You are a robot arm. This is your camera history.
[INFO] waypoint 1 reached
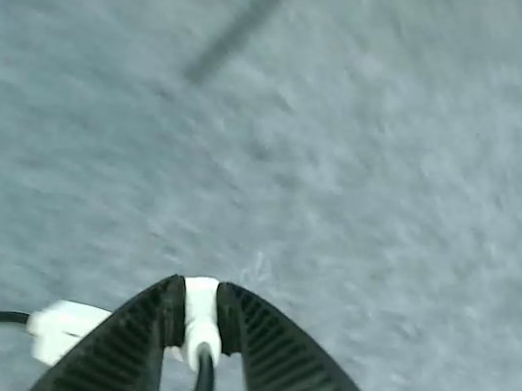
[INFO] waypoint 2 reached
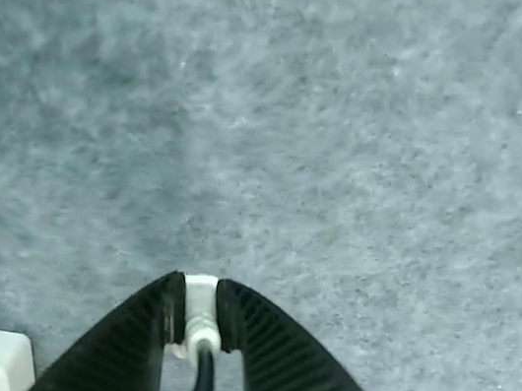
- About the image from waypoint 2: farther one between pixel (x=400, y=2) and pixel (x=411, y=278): pixel (x=411, y=278)
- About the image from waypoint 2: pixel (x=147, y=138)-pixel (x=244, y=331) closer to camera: pixel (x=244, y=331)
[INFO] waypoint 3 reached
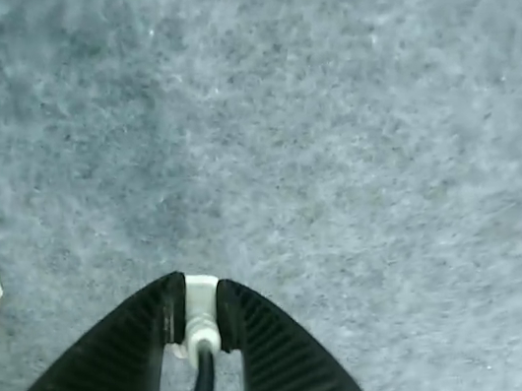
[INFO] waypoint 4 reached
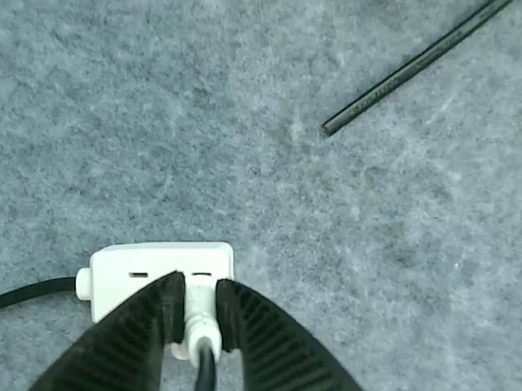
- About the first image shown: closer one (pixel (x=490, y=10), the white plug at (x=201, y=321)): the white plug at (x=201, y=321)
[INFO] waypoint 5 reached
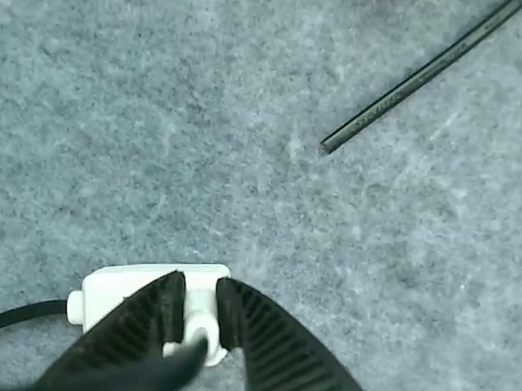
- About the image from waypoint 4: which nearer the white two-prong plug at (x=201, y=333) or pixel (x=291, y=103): the white two-prong plug at (x=201, y=333)
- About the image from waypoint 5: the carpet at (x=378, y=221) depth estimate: 17.6 centimetres
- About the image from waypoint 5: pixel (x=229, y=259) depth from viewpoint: 18.1 centimetres
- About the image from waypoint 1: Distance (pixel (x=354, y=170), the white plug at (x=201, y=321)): 13.6 centimetres
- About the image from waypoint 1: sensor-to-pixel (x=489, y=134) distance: 22.3 centimetres
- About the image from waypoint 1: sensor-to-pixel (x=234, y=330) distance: 11.7 centimetres
